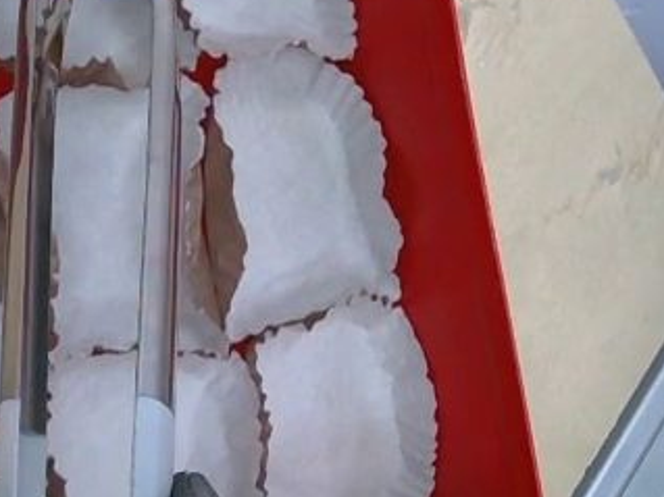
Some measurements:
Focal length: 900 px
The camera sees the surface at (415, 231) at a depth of 305mm.
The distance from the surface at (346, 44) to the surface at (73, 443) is 158mm.
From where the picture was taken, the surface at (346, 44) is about 308mm away.
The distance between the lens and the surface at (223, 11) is 282mm.
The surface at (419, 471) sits 320mm from the camera.
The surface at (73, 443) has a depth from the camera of 235mm.
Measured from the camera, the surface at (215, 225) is 269mm away.
